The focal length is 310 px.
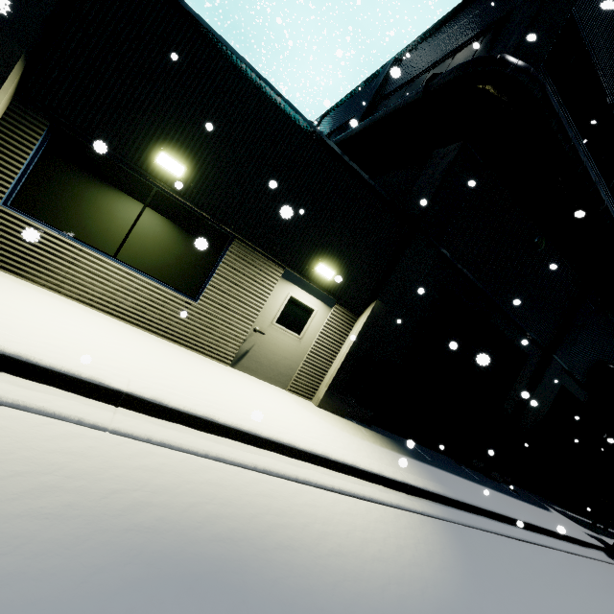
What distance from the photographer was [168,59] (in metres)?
4.94

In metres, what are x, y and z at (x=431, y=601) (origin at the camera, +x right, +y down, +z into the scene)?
(1.29, 3.06, 3.20)

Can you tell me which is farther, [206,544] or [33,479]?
[206,544]

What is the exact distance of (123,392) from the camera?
3.32 m

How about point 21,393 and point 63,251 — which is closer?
point 21,393

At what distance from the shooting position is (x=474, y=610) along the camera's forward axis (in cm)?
345

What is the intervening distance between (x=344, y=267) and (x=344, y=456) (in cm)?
392

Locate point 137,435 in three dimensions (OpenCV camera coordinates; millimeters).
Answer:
(-1700, 1286, 3082)

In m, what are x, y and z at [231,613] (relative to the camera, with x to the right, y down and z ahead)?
(-0.49, 2.00, 2.00)

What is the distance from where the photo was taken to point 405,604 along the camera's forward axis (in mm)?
2941

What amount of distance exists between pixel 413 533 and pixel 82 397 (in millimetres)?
4645

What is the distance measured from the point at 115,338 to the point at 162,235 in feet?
6.57

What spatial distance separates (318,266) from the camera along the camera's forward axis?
6566 mm

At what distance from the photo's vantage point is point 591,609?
535cm

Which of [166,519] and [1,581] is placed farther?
[166,519]

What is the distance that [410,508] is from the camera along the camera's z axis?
16.6 feet

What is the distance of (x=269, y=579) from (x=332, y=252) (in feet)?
18.4

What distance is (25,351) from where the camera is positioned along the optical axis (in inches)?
115

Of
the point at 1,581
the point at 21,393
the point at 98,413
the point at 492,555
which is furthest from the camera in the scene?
the point at 492,555

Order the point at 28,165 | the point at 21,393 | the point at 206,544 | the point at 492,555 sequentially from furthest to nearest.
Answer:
the point at 492,555, the point at 28,165, the point at 21,393, the point at 206,544

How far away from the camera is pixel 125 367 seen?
3.83 meters

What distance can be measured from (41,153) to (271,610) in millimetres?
6307

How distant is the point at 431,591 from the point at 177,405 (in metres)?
3.48
